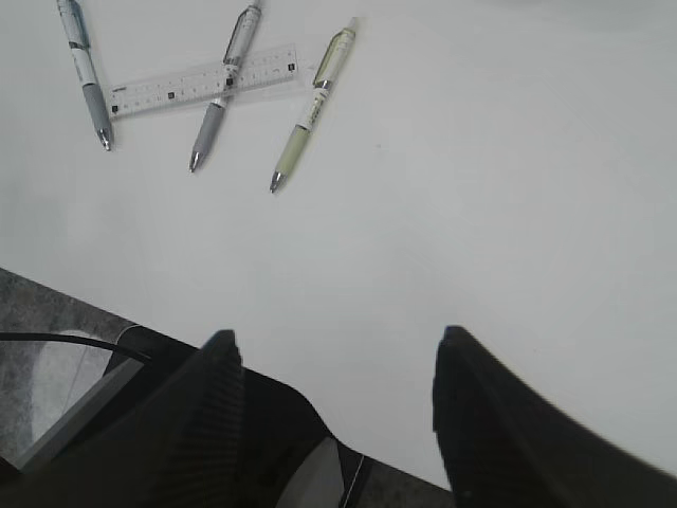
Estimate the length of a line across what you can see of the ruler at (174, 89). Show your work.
Real span ≈ 15.6 cm
Edges: (108, 106), (296, 60)
Span in the image = √((296 - 108)² + (106 - 60)²) = 194 px
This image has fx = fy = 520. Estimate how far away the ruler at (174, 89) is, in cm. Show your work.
Distance from the camera = focal length × real span / span in the image = 520 × 15.6 / 194 = 41.8 cm
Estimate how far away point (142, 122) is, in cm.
41.7
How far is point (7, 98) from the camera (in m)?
0.433
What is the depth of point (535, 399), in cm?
8.6
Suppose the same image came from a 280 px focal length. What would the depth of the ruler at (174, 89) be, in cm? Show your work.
Distance from the camera = focal length × real span / span in the image = 280 × 15.6 / 194 = 22.5 cm
